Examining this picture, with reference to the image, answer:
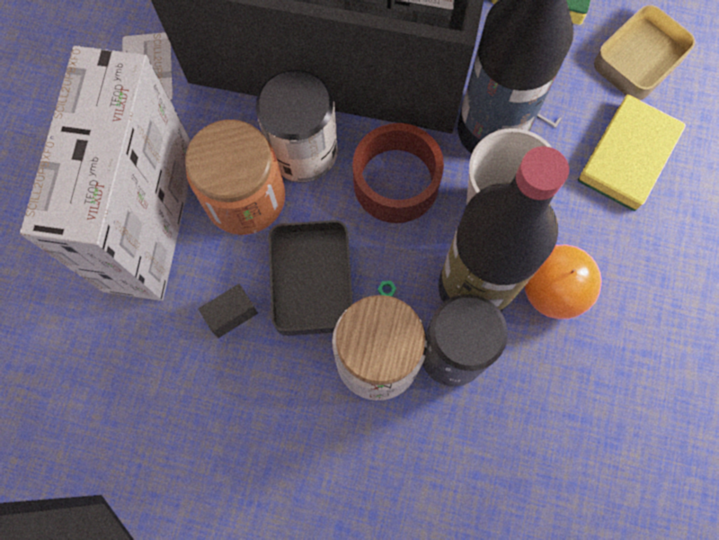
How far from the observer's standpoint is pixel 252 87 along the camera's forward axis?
794 mm

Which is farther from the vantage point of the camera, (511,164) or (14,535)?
(511,164)

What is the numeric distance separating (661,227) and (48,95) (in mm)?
682

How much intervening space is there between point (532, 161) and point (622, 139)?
0.35 meters

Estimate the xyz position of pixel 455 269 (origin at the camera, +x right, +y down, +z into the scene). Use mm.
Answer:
(83, 0, 636)

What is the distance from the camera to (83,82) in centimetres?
60.3

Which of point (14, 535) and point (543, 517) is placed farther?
point (543, 517)

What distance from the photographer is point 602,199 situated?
2.546 feet

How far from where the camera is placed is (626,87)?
0.80 meters

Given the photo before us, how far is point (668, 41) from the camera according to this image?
32.41 inches

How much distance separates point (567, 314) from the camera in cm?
69.8

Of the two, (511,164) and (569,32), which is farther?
(511,164)

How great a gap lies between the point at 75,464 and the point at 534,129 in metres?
0.59

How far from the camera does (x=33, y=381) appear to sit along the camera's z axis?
728mm

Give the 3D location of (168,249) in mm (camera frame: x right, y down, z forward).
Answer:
(-195, -21, 743)

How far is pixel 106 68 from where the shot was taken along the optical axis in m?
0.61

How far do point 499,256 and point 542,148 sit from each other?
108mm

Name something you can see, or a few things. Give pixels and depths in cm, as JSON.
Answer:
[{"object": "sponge", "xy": [631, 153], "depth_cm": 76.3}, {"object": "tray", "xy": [643, 52], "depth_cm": 82.0}]
